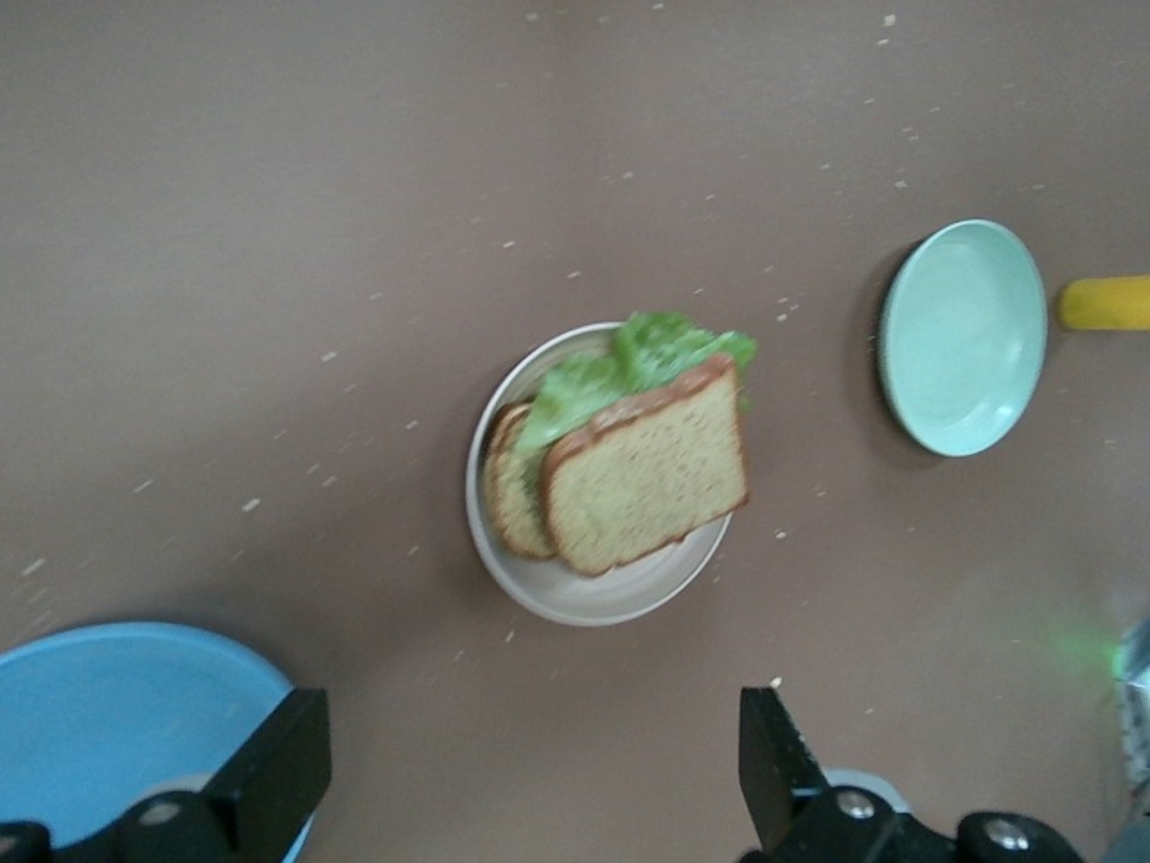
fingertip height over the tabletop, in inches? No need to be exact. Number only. 11
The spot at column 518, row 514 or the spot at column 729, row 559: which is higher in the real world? spot at column 518, row 514
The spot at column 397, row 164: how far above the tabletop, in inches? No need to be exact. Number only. 0
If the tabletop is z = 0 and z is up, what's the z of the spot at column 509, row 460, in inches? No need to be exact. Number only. 1
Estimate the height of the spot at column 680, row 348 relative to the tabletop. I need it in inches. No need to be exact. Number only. 1
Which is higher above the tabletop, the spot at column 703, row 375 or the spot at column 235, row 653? spot at column 703, row 375
